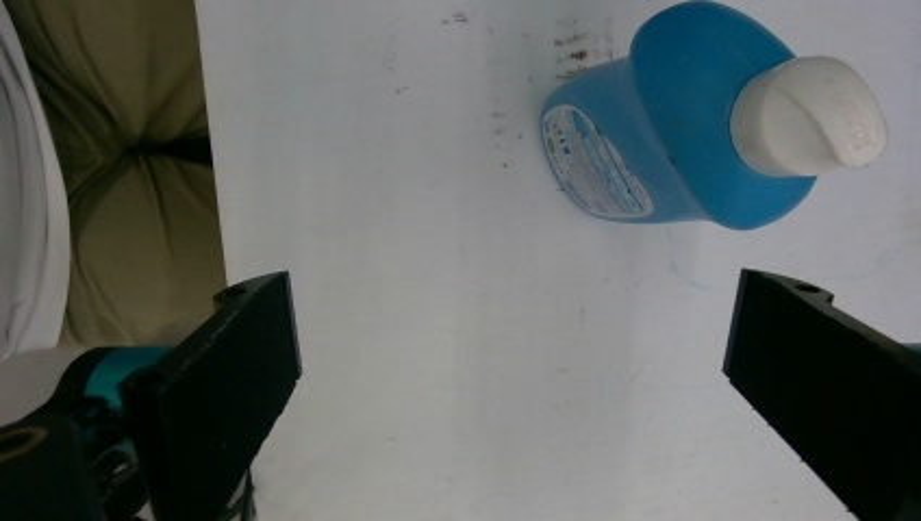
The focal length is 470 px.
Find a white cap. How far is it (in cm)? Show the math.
Position in the image: (806, 129)
Edge pixels: (795, 59), (816, 174)
Span in pixels = sqrt((816 - 795)^2 + (174 - 59)^2) = 117 px
True span: about 3.2 cm
Distance from the camera = focal length * true span / span in pixels = 470 * 3.2 / 117 = 12.9 cm
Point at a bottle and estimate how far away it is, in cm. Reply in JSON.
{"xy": [696, 131], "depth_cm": 15.4}
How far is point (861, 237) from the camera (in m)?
0.338
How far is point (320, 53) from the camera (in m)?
0.296
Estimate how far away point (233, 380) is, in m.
0.076
